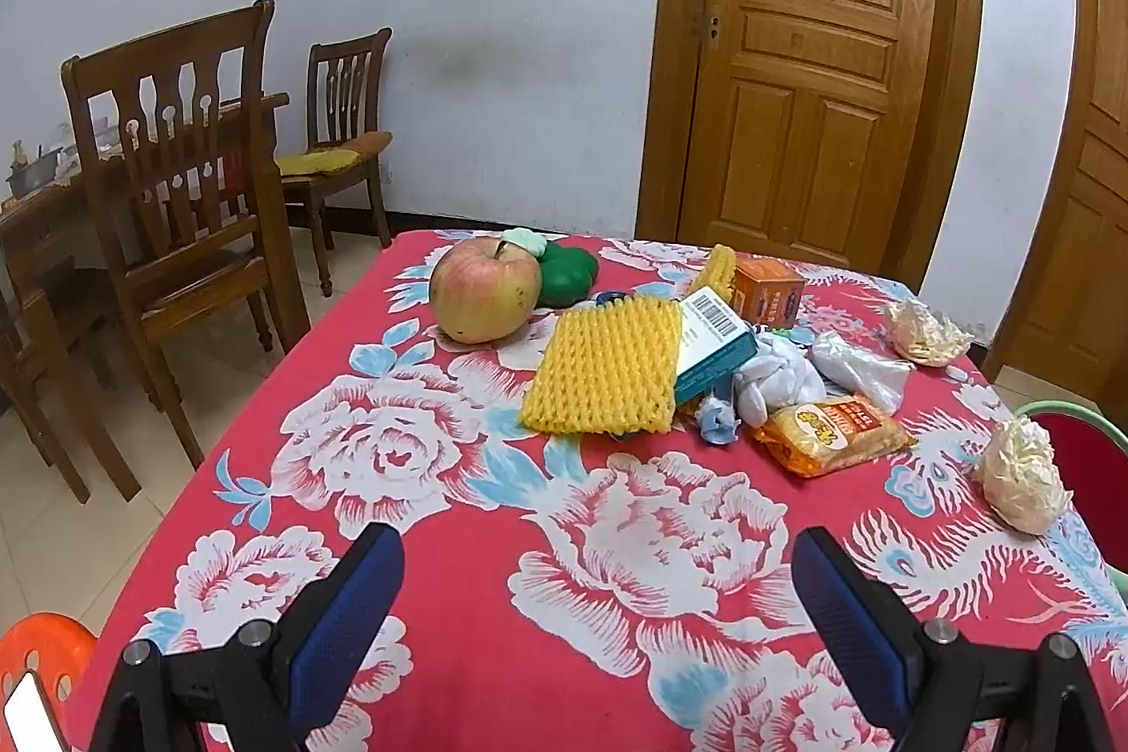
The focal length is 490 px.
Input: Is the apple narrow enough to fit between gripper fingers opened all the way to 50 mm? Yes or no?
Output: no
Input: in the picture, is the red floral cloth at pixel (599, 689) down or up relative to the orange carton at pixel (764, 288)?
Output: down
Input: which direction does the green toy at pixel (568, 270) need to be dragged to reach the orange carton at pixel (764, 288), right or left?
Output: right
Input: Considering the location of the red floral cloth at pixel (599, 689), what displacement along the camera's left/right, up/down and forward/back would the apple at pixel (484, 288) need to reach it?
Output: right by 70 mm / down by 169 mm / back by 133 mm
